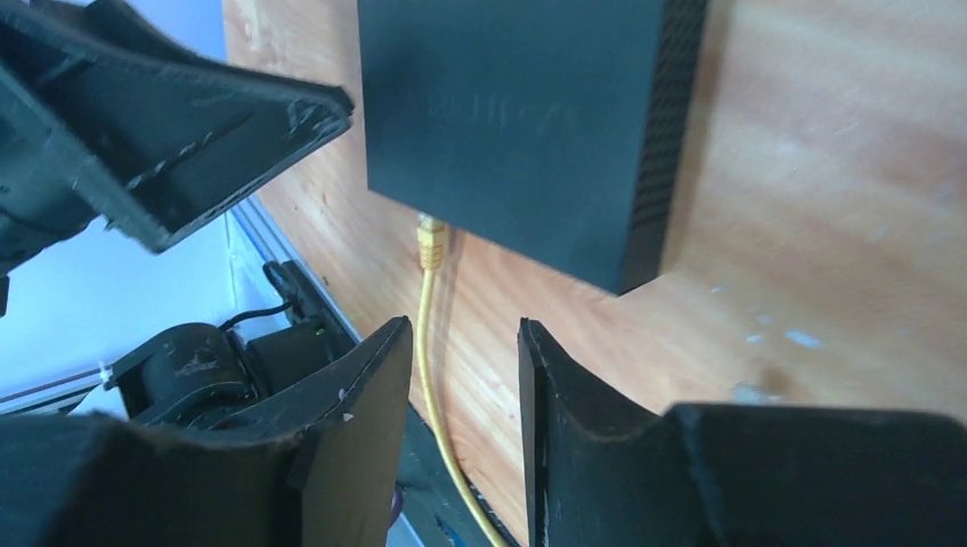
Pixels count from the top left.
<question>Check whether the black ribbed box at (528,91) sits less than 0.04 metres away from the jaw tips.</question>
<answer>No</answer>
